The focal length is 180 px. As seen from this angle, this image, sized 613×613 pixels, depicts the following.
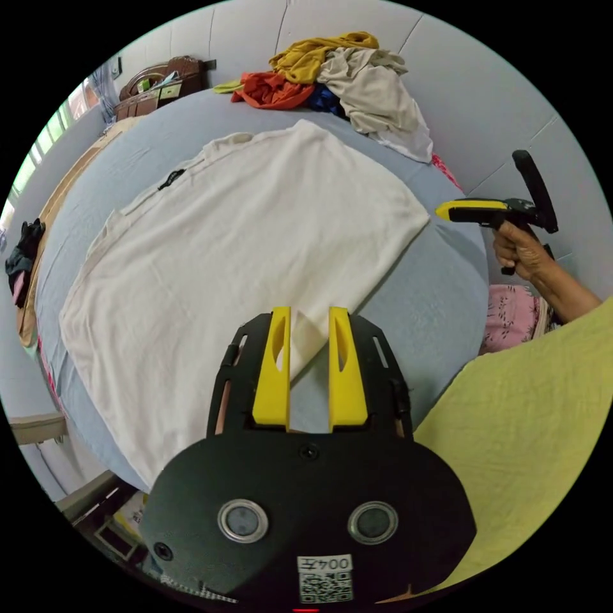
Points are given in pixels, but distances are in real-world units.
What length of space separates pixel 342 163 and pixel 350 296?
31.2cm

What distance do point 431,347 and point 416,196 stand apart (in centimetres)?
37.4

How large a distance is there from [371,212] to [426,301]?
195 millimetres

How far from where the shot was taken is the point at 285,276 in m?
0.246

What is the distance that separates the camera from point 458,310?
0.312m

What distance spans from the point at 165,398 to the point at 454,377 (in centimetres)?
50.1

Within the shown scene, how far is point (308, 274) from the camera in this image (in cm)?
25.2

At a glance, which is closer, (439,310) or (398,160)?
(439,310)

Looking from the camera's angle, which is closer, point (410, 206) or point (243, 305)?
point (243, 305)

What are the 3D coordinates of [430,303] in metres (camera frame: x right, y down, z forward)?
(0.230, -0.018, 0.298)

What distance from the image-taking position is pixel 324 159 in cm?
30.6

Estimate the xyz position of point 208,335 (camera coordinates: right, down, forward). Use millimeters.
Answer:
(-131, 29, 213)

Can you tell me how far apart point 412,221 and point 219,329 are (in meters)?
0.403

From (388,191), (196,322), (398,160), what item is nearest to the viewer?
(196,322)

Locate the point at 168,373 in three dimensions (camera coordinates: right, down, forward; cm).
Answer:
(-18.8, 8.2, 19.0)

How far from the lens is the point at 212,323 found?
0.712 feet

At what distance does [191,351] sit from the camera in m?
0.204

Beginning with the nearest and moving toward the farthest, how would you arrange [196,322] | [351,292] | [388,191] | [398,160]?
[196,322], [351,292], [388,191], [398,160]

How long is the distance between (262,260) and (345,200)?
7.59 inches

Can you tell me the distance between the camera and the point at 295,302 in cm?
24.2

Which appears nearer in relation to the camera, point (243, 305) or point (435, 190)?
point (243, 305)

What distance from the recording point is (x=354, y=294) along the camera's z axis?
254mm

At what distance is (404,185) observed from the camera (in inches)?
12.42
